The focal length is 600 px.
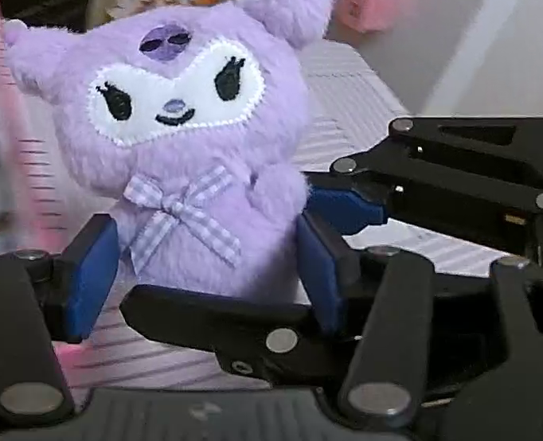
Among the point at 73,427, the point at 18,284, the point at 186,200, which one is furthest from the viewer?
the point at 186,200

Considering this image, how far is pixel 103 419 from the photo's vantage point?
2.24 inches

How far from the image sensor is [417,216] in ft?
0.577

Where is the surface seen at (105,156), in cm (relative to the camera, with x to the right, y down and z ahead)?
(-4.5, -1.7, 15.8)

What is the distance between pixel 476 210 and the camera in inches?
6.40

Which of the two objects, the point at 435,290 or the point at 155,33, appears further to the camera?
the point at 155,33

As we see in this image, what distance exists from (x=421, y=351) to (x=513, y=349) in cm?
1.2

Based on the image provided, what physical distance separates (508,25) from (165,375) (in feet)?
2.847

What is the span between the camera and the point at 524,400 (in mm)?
61

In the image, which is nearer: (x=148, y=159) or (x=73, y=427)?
(x=73, y=427)

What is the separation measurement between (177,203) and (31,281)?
0.061 metres

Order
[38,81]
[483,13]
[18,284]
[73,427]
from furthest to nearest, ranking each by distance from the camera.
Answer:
[483,13] → [38,81] → [18,284] → [73,427]

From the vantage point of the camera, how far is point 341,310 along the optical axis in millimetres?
110

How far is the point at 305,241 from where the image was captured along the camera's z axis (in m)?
0.144

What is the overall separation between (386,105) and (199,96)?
16.30 inches

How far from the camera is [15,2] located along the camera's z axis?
834 mm

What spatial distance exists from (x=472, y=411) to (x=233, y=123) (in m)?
0.112

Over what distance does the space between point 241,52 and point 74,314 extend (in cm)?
9.0

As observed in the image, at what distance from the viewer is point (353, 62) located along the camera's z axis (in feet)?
1.896

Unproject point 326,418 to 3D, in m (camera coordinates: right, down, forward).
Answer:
(0.006, 0.021, 0.060)

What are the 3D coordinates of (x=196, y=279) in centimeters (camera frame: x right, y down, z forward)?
(-1.8, 1.5, 14.9)

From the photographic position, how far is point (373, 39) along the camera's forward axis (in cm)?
105.8

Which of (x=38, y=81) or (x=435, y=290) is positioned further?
(x=38, y=81)
